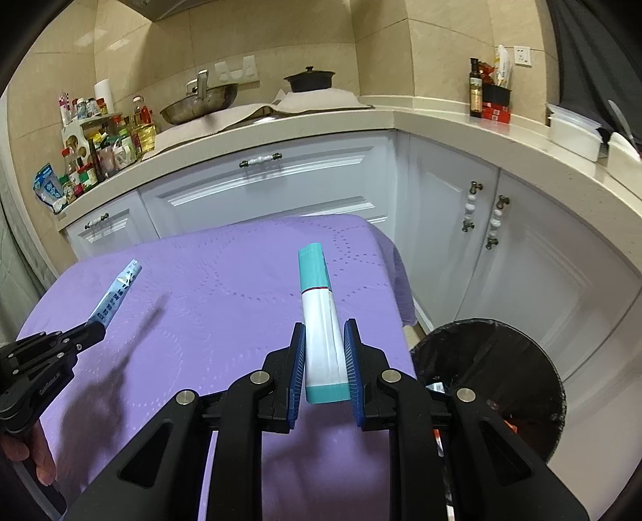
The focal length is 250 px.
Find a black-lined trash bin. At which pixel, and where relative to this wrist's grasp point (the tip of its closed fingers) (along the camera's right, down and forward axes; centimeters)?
[494,385], offset (28.4, 15.8, 17.9)

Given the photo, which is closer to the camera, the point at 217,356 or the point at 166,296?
the point at 217,356

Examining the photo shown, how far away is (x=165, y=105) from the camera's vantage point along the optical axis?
79.8 centimetres

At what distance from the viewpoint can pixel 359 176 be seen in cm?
73.1

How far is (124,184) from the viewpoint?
1.702 ft

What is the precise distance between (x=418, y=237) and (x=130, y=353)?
2.519ft

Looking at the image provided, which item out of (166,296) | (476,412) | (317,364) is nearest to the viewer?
(476,412)

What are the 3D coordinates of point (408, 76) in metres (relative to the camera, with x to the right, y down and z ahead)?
(0.290, -0.672, 0.621)

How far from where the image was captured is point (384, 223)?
870mm

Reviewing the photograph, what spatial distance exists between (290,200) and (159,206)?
0.419 metres

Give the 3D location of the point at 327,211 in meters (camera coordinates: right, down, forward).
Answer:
(0.007, -0.189, 0.777)

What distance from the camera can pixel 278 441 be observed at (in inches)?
5.13

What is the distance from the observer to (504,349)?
0.302 meters

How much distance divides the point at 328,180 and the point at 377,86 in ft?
1.911

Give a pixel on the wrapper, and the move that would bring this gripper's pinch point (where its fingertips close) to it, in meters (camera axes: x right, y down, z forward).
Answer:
(116,295), offset (-0.197, -0.013, 0.040)

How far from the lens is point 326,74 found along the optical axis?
0.702 meters

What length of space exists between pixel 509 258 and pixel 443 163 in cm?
27.6

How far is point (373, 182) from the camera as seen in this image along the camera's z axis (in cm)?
75.6
